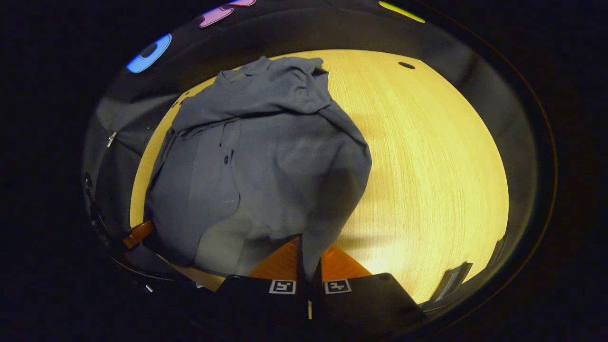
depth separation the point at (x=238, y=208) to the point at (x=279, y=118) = 0.05m
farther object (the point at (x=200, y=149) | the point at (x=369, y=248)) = the point at (x=200, y=149)
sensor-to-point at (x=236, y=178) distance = 0.20m
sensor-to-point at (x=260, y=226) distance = 0.16m
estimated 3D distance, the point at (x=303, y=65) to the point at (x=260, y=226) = 0.32m
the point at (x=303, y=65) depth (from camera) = 0.23m
